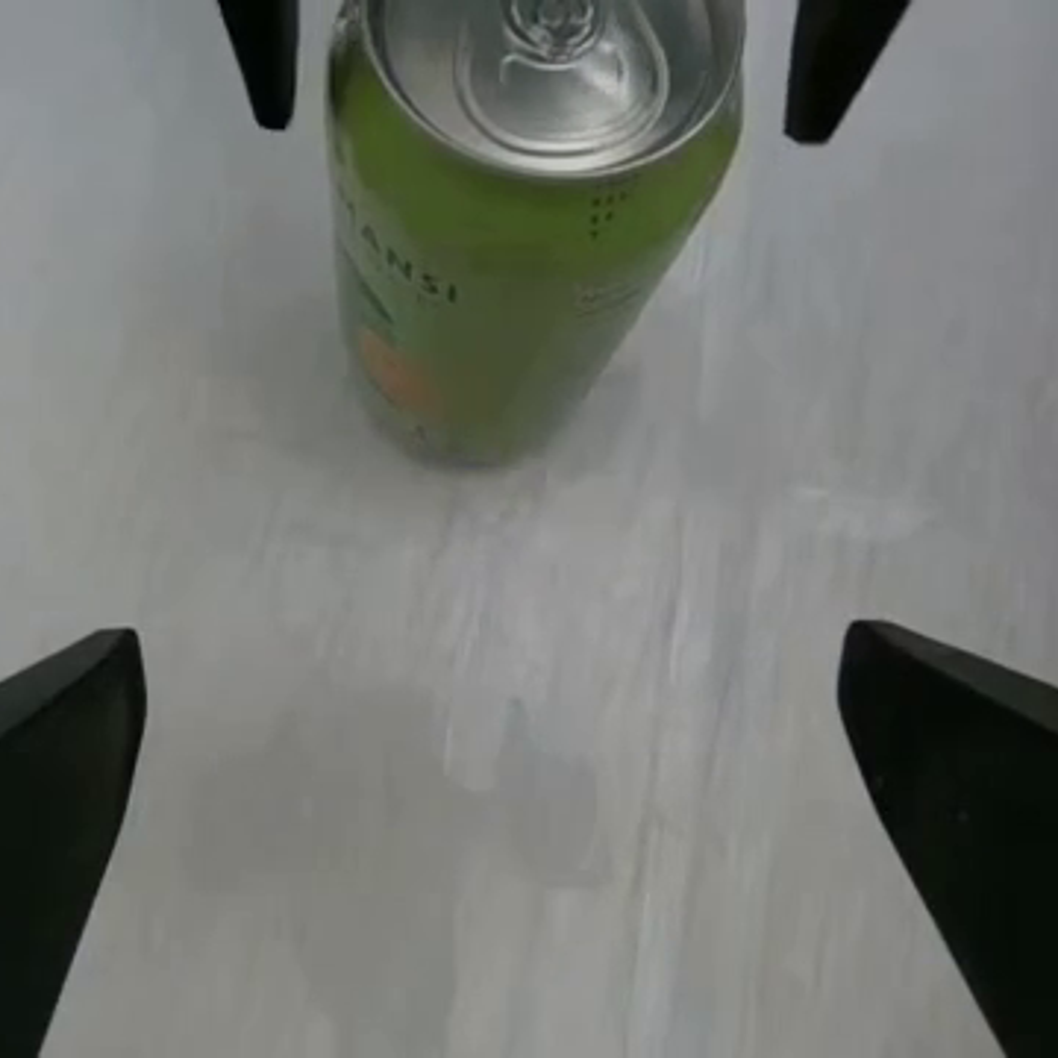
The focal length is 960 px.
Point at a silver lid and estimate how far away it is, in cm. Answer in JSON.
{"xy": [559, 86], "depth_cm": 13.4}
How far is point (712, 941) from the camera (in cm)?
22.5
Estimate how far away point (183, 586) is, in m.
0.239
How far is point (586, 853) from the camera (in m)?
0.228
